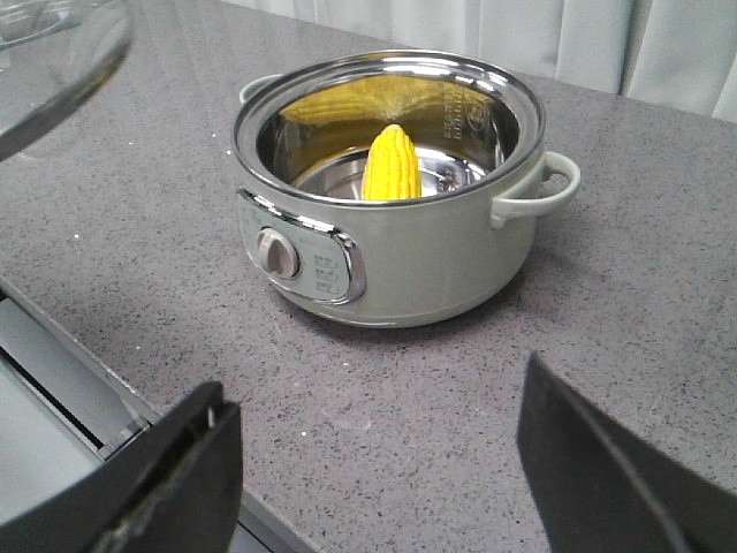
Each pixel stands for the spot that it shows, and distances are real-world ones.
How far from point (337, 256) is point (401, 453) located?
0.14 metres

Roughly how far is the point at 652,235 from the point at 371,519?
1.179 ft

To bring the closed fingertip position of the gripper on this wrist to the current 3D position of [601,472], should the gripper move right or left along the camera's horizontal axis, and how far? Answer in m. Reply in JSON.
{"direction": "right", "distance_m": 0.030}

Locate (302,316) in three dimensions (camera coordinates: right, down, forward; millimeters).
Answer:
(-52, 44, 471)

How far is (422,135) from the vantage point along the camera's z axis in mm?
538

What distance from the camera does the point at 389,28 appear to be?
34.94 inches

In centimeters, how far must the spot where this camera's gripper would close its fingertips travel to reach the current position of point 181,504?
4.3

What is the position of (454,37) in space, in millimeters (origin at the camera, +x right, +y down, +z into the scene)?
(129, -325, 822)

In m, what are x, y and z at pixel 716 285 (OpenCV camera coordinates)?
(0.288, 0.018, 0.469)

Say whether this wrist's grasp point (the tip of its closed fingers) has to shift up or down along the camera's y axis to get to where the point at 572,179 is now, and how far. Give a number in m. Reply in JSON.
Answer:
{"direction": "up", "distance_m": 0.088}

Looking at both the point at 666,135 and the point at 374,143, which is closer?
the point at 374,143

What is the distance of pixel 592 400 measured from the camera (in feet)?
1.29

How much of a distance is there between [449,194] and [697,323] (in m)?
0.23

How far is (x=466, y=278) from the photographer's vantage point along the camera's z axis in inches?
15.90

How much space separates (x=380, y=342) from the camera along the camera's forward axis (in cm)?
44.5

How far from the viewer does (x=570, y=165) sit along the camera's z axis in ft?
1.28

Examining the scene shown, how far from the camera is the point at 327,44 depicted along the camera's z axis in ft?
2.98

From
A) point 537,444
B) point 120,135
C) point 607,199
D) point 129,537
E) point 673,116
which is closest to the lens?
point 129,537

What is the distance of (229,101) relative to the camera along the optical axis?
2.550 ft

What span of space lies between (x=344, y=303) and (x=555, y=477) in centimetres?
31.2

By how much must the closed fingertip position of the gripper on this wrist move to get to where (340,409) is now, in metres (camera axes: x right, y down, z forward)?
(-0.020, 0.072, 0.285)

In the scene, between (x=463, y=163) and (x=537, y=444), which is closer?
(x=537, y=444)

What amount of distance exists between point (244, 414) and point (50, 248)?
30.0 cm

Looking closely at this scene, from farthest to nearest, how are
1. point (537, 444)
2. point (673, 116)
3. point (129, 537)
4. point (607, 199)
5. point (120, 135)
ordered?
1. point (120, 135)
2. point (673, 116)
3. point (607, 199)
4. point (537, 444)
5. point (129, 537)

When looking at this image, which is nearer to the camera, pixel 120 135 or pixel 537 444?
pixel 537 444

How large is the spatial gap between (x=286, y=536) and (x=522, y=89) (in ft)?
1.19

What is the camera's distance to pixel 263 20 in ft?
3.32
